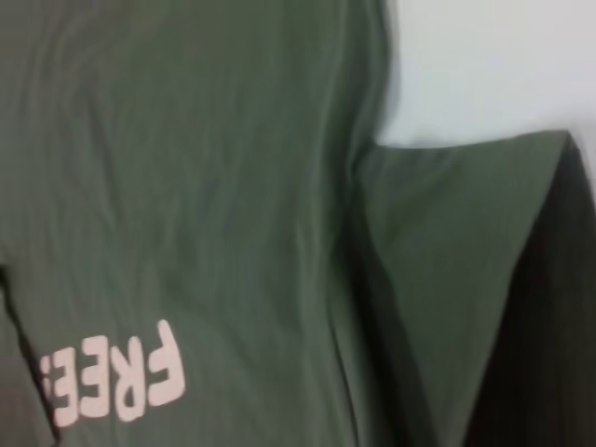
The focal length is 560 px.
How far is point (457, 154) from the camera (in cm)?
23.5
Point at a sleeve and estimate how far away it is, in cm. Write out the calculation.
Location: (443, 218)
Edge pixels: (356, 243), (508, 296)
Size in the image = √((508 − 356)² + (296 − 243)²) = 161 px
Real size ≈ 6.9 cm
Depth = focal length × real size / size in the image = 560 × 6.9 / 161 = 24.0 cm
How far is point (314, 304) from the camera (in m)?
0.266
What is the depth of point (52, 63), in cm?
50.6
